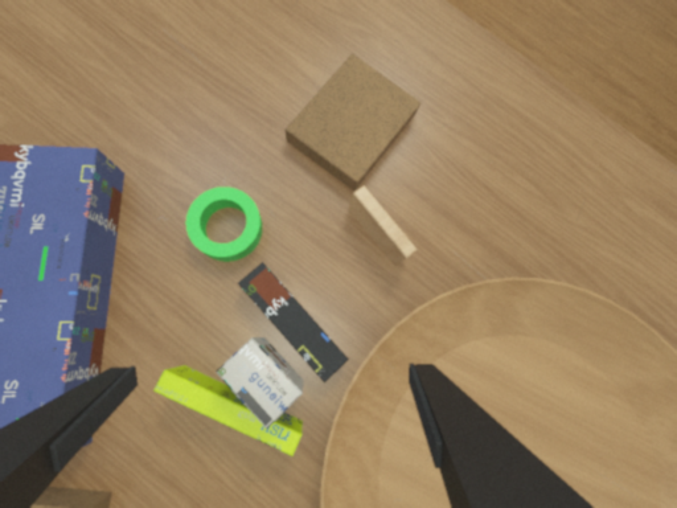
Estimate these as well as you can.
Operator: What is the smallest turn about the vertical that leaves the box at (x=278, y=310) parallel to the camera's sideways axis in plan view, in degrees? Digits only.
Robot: 48
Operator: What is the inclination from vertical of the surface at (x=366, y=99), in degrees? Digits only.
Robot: 90
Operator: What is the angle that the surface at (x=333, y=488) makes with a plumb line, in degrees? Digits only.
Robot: 54
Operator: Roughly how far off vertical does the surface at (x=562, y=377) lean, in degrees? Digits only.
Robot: 90
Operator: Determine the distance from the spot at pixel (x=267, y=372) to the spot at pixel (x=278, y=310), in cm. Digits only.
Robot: 6
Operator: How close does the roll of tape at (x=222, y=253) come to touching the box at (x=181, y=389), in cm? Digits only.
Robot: 8
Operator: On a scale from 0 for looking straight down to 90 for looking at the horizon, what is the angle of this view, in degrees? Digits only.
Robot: 13
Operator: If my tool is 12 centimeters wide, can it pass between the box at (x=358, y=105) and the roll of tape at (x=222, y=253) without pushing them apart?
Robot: no
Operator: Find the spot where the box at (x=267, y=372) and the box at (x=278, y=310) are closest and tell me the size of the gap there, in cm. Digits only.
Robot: 1
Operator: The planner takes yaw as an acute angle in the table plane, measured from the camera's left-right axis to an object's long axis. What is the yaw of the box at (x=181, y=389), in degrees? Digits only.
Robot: 24
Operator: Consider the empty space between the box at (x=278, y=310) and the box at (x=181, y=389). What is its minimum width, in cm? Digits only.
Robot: 3
